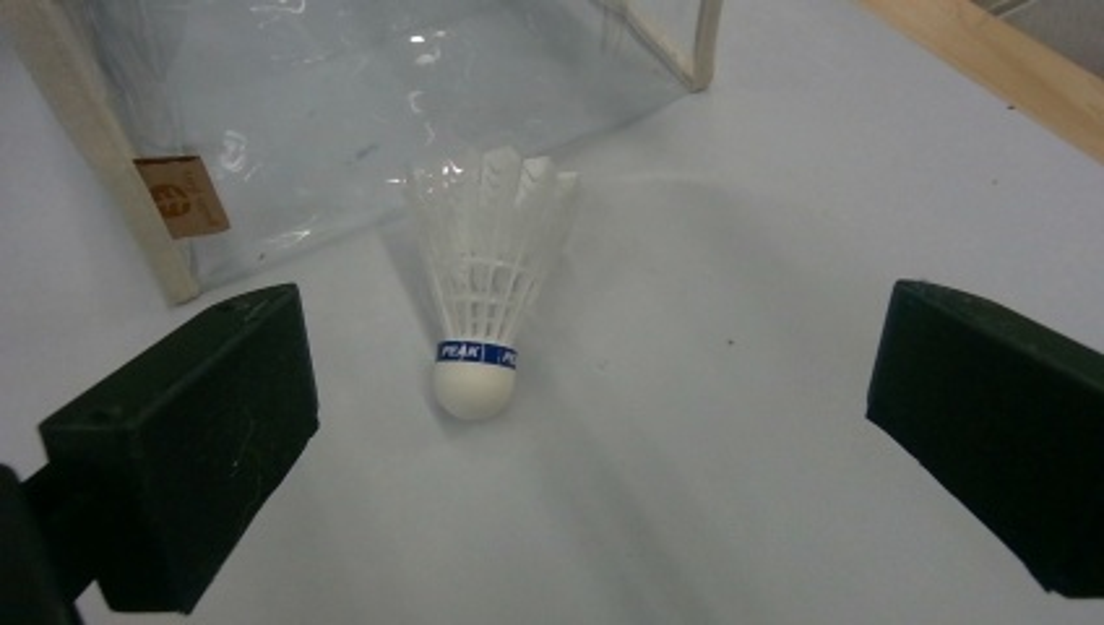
Quick check: width of the small brown label (centimetres)? Number only.
Answer: 2.0
Measure the small brown label @ (180, 196) to the shuttlecock @ (483, 295), straight line. Use centimetres. Number only.
Answer: 10.1
